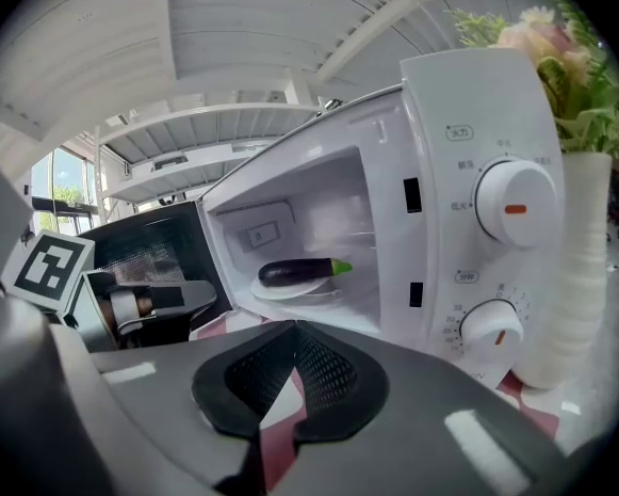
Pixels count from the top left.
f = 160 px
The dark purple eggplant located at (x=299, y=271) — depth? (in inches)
Approximately 9.9 inches.

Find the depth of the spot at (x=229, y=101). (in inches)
It's about 94.3 inches away.

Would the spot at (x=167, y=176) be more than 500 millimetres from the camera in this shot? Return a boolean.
True

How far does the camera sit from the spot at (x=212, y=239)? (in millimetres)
It's 274 millimetres away.

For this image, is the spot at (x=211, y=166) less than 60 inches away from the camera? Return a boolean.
True

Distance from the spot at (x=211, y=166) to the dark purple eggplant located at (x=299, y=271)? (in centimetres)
Just about 122.8 centimetres.

